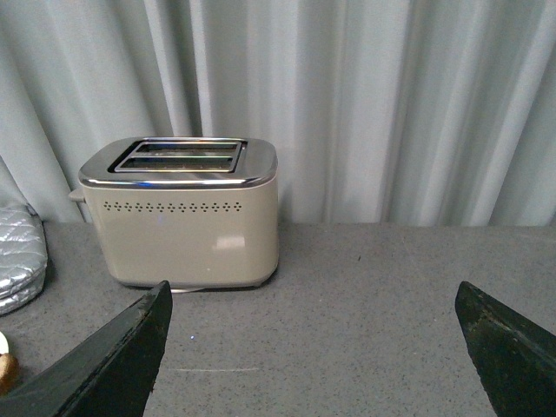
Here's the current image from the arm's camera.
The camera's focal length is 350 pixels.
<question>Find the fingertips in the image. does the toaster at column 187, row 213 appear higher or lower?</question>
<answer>higher</answer>
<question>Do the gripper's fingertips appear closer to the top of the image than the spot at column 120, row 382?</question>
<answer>yes</answer>
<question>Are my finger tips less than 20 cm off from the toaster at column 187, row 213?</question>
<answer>no</answer>
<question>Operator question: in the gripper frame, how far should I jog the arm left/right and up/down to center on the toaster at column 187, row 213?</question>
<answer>left by 12.0 cm; down by 14.1 cm</answer>
